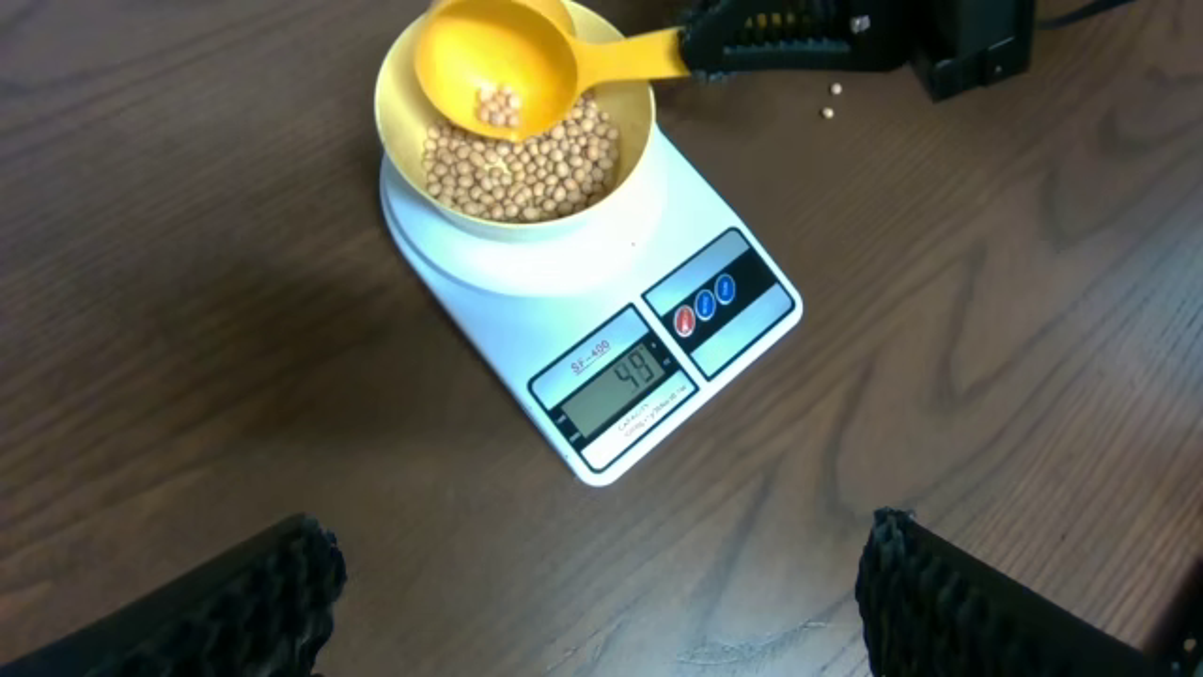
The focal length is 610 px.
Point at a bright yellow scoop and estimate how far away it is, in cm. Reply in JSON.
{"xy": [491, 44], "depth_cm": 25.0}
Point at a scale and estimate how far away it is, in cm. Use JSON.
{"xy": [615, 316], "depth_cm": 30.2}
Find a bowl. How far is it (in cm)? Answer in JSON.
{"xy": [406, 113], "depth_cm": 26.9}
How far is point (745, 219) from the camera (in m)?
0.353
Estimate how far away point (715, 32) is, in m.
0.220
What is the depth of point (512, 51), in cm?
25.1
